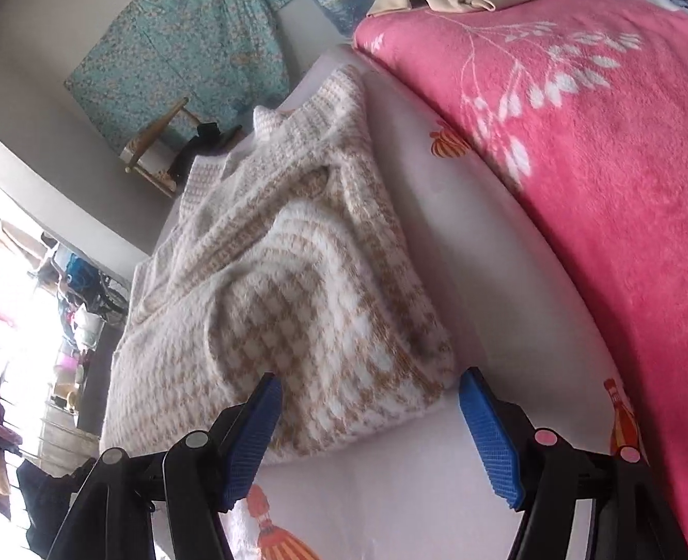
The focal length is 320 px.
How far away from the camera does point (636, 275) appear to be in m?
0.076

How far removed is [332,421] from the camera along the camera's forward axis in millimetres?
121

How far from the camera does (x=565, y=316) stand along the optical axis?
98mm

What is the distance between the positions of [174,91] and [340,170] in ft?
6.215

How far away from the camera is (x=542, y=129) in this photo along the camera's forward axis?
120mm

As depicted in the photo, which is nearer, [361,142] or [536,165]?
[536,165]

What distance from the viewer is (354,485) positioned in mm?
116

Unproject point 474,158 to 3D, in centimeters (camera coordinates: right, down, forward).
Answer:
(7.7, -7.4, 16.9)

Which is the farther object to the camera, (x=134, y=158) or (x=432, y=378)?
(x=134, y=158)

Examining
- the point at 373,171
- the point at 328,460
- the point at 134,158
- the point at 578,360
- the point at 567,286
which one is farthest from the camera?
the point at 134,158

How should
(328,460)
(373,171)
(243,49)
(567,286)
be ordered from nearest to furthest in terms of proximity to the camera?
(567,286), (328,460), (373,171), (243,49)

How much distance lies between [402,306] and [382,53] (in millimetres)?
376

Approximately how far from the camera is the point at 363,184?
0.583ft

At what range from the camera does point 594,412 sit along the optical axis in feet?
0.244

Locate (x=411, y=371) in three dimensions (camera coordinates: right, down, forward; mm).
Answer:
(24, 33, 109)

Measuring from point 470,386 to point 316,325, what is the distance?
0.074 metres

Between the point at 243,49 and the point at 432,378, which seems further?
the point at 243,49

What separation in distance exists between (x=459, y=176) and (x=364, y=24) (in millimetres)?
488

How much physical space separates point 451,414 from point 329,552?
8.6 centimetres

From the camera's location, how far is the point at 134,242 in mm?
1452

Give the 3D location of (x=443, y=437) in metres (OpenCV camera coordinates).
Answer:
(0.037, 0.059, 0.104)

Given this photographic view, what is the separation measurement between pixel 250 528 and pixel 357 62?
0.497m

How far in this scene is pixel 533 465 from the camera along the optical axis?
0.190 feet
